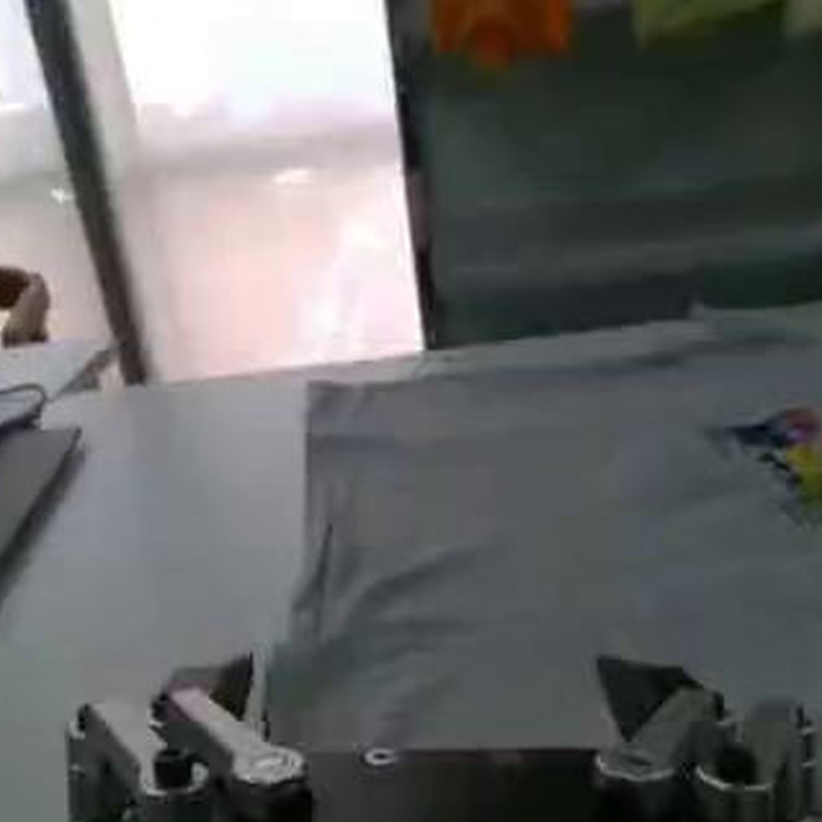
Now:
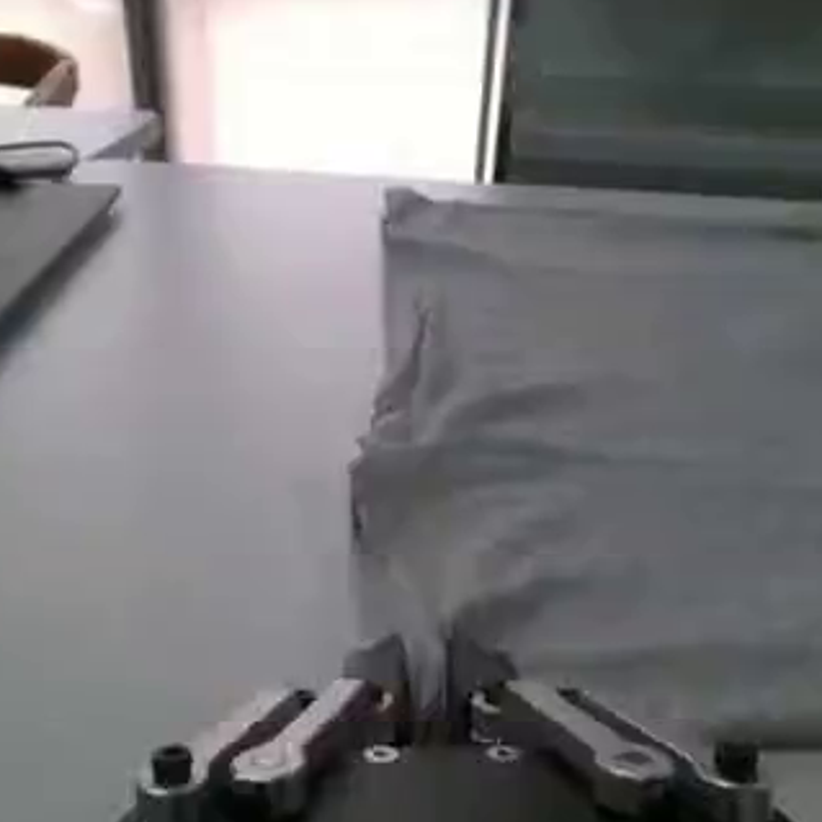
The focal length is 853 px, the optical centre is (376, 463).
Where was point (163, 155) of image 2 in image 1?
[137, 354]
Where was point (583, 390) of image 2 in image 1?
[453, 555]
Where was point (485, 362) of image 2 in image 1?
[375, 544]
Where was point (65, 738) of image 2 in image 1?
out of view
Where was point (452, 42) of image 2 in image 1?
[377, 200]
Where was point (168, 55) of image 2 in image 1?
[128, 260]
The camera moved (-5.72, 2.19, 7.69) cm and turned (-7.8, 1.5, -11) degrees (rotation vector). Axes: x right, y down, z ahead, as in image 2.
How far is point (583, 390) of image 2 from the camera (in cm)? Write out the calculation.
In image 1: (453, 555)
Lens distortion: small
Corrected for the turn = (453, 555) rotated by (7.8, -1.5, 11) degrees = (422, 450)
Disparity in x = 422 - 583 = -161 px
Pixels from centre = 422 - 376 = 46 px
Depth = (focal length * move right - pixels from centre * move ahead) / disparity = (853 * (-5.72) - 46 * 7.69) / (-161) = (-4879.16 - 353.74) / (-161) = -5232.9 / (-161) = 32.5 cm
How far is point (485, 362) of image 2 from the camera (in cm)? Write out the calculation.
In image 1: (375, 544)
Lens distortion: small
Corrected for the turn = (375, 544) rotated by (7.8, -1.5, 11) degrees = (349, 425)
Disparity in x = 349 - 485 = -136 px
Pixels from centre = 349 - 376 = -27 px
Depth = (focal length * move right - pixels from centre * move ahead) / disparity = (853 * (-5.72) - (-27) * 7.69) / (-136) = (-4879.16 - (-207.63)) / (-136) = -4671.53 / (-136) = 34.3 cm
